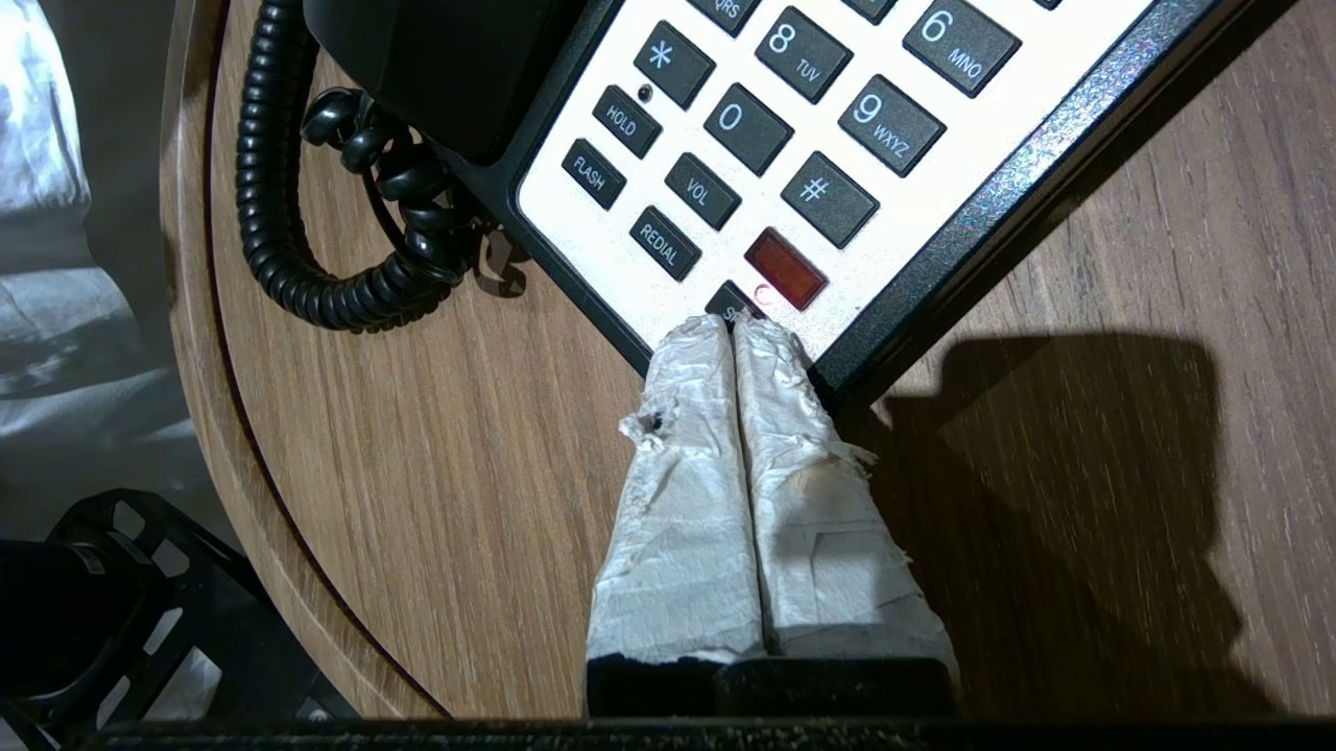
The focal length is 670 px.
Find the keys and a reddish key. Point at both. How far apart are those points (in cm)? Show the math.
Keys: pixel (752, 126), depth ≈ 11.9 cm
Reddish key: pixel (785, 268), depth ≈ 12.0 cm
Offset across the image ≈ 2.6 cm
Depth offset = 12.0 − 11.9 = 0.1 cm
Distance = √(offset across the image² + depth offset²) = √(2.6² + 0.1²) = 2.6 cm
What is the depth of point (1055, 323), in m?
0.134
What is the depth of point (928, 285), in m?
0.109
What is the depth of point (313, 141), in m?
0.157
